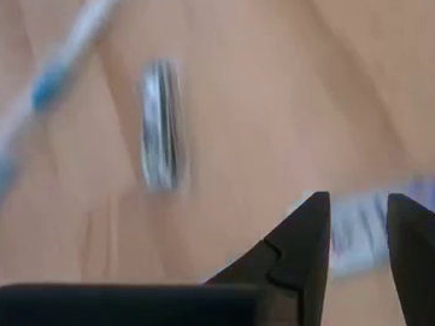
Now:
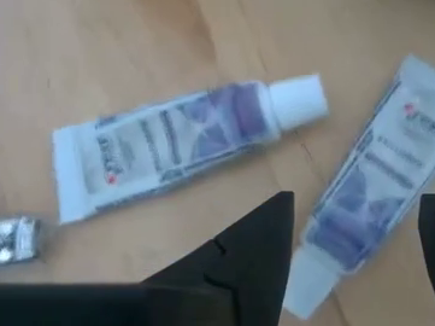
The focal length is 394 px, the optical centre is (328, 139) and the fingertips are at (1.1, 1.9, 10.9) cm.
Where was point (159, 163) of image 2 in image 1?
[373, 242]
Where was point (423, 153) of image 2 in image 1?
out of view
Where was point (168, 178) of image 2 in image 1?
[378, 255]
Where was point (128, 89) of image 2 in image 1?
[340, 180]
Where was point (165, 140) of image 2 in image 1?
[378, 225]
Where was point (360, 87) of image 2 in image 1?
out of view
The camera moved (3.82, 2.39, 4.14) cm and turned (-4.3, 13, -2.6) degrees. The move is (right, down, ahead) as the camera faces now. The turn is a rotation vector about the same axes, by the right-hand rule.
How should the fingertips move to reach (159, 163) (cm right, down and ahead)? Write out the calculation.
In image 1: (373, 242)
Lens distortion: small
Corrected for the turn = (373, 242) rotated by (4.3, -13, 2.6) degrees = (279, 211)
Shift in x = 279 - 159 = 120 px
Pixels from centre = 279 - 328 = -49 px
Depth = (focal length * move right - pixels from centre * move ahead) / shift = (394 * 3.82 - (-49) * 4.14) / 120 = (1505.08 - (-202.86)) / 120 = 1707.94 / 120 = 14.2 cm
Right of the camera = (x - centre x) * depth / focal length = (159 - 328) * 14.2 / 394 = -6.1 cm
Down from the camera = (y - centre y) * depth / focal length = (163 - 139) * 14.2 / 394 = 0.9 cm
From the fingertips = (right, down, depth) - fingertips = (-6.1, 0.9, 14.2) - (1.1, 1.9, 10.9) = (-7.2, -1.0, 3.3) cm
Between the fingers? no
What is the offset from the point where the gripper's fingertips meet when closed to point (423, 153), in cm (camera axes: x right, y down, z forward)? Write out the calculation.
In image 1: out of view, so can't triangulate
Depth by eye ~ 14.0 cm
Right of the camera = (x - centre x) * depth / focal length = (423 - 328) * 14.0 / 394 = 3.4 cm
Down from the camera = (y - centre y) * depth / focal length = (153 - 139) * 14.0 / 394 = 0.5 cm
From the fingertips = (right, down, depth) - fingertips = (3.4, 0.5, 14.0) - (1.1, 1.9, 10.9) = (2.3, -1.4, 3.1) cm
Between the fingers? no
